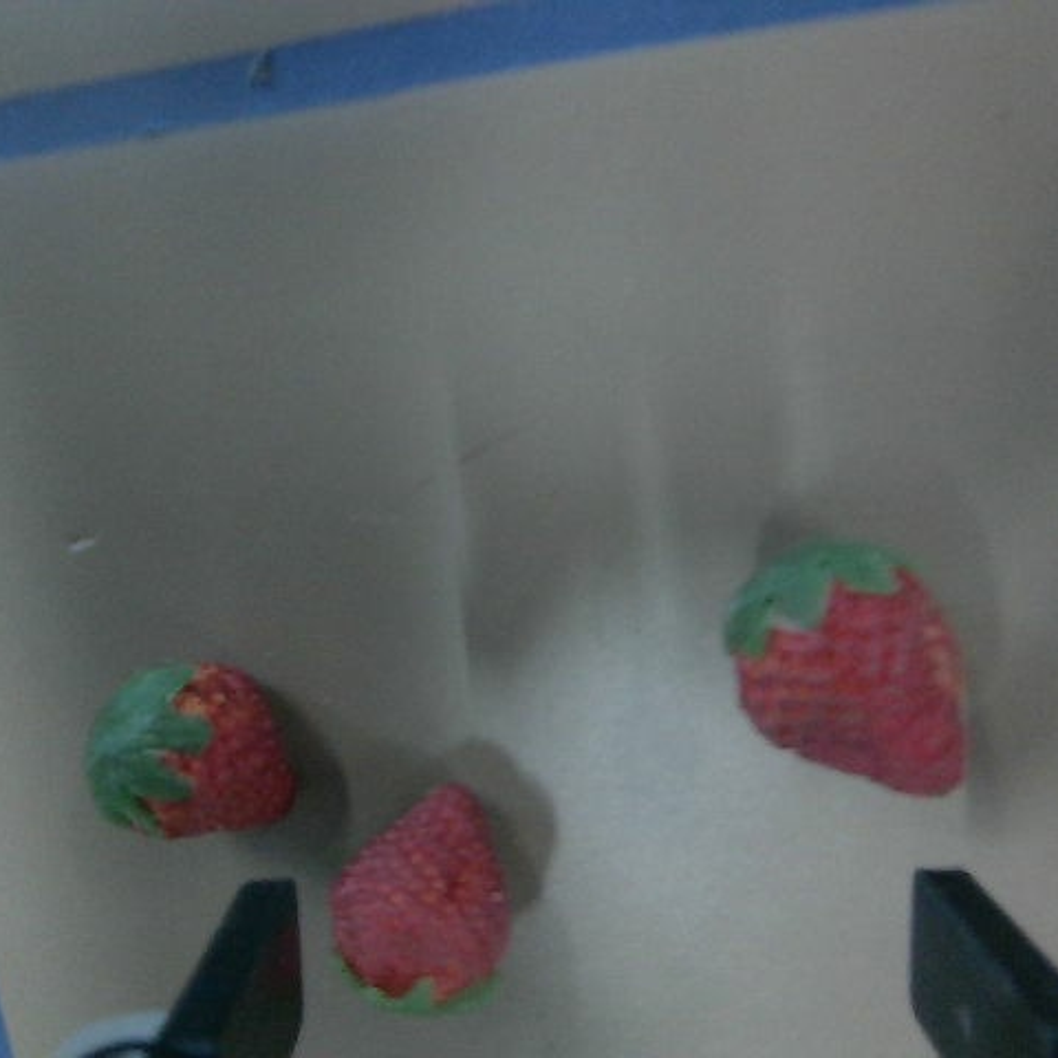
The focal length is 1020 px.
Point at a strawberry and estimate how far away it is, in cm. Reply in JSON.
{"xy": [843, 649], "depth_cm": 13.6}
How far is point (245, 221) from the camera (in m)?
0.17
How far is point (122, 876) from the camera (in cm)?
20.9
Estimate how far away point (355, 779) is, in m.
0.19
